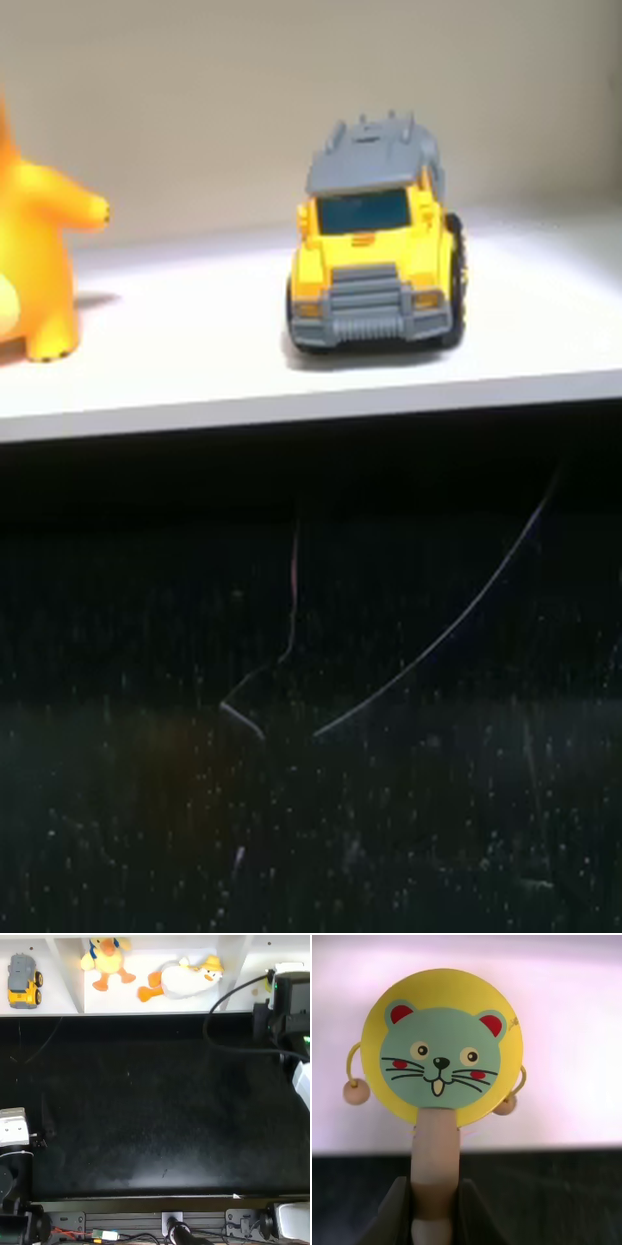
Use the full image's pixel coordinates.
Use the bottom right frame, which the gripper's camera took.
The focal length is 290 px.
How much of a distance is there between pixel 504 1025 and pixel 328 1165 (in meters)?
0.20

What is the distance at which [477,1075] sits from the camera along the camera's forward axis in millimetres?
93

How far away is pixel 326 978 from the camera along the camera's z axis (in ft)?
0.58

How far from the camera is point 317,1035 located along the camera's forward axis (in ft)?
0.54

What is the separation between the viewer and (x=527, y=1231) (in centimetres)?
25.0

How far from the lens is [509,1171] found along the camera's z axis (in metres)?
0.26

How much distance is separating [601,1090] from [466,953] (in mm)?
132

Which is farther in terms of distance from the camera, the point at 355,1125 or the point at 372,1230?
the point at 355,1125

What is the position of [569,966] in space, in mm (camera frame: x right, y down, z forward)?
(76, -93, 230)

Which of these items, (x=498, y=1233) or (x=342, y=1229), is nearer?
(x=498, y=1233)

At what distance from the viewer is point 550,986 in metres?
0.22

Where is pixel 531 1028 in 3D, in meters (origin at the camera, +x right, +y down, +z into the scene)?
(0.043, -0.042, 0.205)

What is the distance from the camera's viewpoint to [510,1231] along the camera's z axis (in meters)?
0.25

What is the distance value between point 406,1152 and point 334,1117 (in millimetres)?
45

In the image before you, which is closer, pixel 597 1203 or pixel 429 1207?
pixel 429 1207

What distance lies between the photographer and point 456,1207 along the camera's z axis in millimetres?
88

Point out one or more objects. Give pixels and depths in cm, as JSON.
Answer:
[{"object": "yellow drum rattle", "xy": [439, 1048], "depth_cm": 9.2}]

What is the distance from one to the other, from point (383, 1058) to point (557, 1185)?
22.8 cm
